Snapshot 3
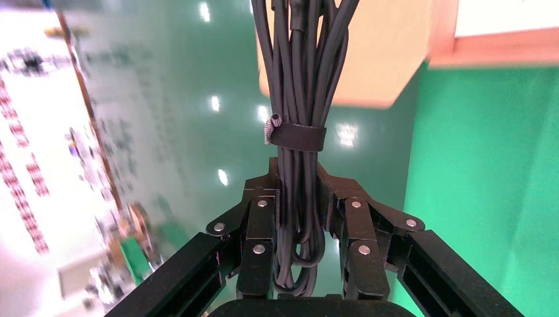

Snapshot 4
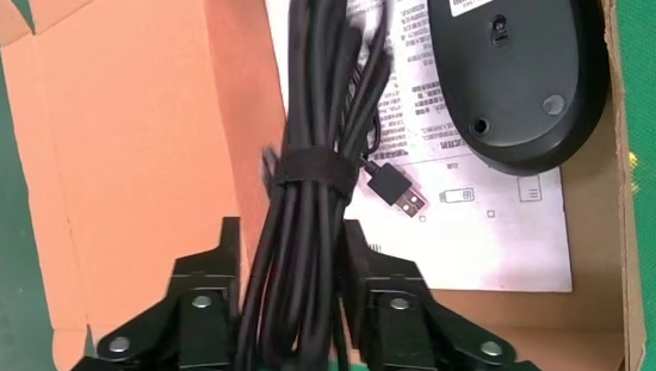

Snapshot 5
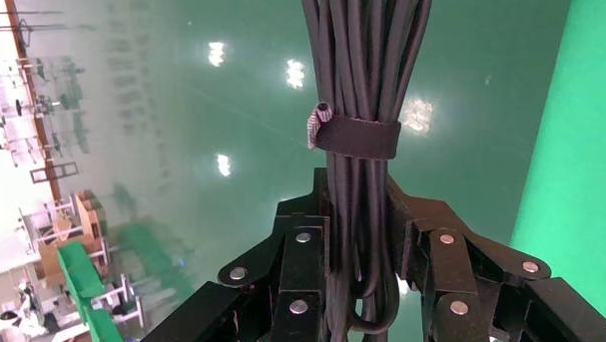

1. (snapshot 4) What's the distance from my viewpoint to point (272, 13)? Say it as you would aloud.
thirty-two centimetres
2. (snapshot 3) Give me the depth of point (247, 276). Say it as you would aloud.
nine centimetres
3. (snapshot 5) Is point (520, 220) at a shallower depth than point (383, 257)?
no
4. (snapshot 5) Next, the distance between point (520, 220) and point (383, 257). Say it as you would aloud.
forty-five centimetres
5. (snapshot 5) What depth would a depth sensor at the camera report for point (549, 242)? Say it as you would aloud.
forty-nine centimetres
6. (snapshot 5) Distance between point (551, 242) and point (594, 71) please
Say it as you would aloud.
twenty centimetres
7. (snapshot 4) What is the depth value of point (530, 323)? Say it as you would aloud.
twenty-five centimetres
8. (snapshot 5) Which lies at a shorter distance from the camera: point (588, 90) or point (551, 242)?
point (588, 90)
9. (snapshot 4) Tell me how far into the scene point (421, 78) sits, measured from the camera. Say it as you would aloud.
twenty-seven centimetres
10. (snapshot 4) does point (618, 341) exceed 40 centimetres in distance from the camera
no
